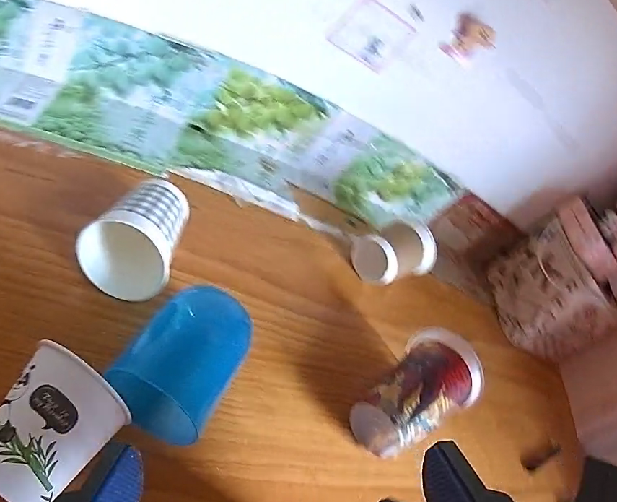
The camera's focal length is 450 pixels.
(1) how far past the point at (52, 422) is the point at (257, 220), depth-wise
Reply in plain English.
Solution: Roughly 279mm farther from the camera.
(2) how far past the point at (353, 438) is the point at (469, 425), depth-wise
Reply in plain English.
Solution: Roughly 101mm farther from the camera.
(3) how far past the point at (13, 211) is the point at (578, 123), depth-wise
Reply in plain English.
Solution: Roughly 198mm farther from the camera.
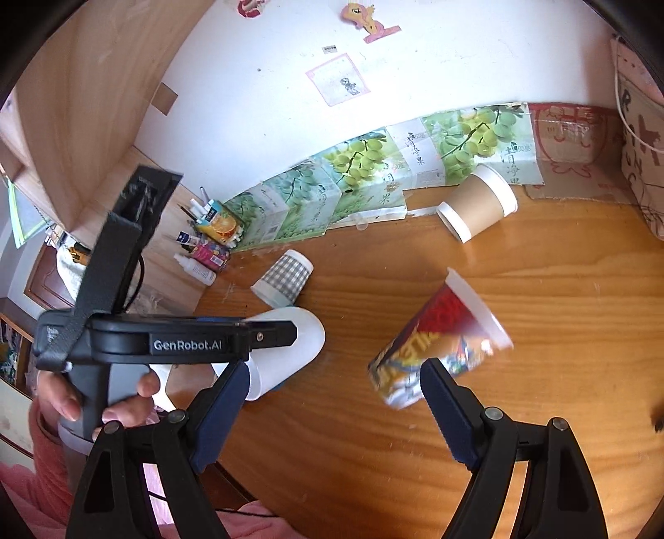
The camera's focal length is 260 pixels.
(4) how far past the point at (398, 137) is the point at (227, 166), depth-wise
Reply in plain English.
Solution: Roughly 163mm farther from the camera.
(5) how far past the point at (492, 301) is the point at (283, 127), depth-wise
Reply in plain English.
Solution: Roughly 135mm farther from the camera.
